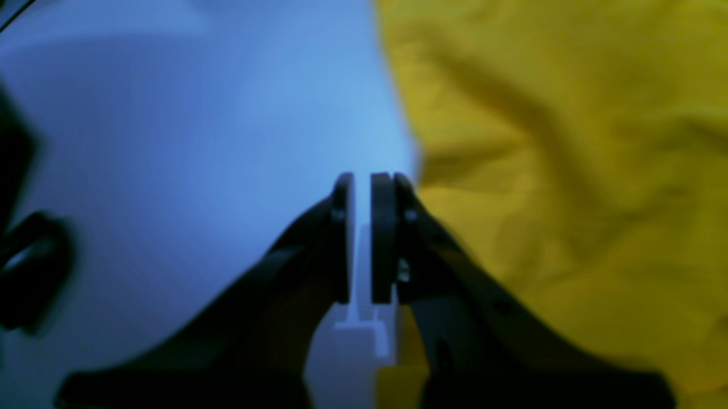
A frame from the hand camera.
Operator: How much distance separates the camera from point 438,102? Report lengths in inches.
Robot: Relative to the camera, point 438,102 sits at a depth of 6.4in.
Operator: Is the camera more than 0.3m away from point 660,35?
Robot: no
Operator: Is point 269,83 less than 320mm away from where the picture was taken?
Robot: yes
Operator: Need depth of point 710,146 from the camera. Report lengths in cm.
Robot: Point 710,146 is at a depth of 11.8cm.
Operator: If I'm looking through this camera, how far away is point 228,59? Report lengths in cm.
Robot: The camera sees point 228,59 at a depth of 22.7cm.
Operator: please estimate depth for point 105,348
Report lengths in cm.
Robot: The distance from the camera to point 105,348 is 22.1cm.
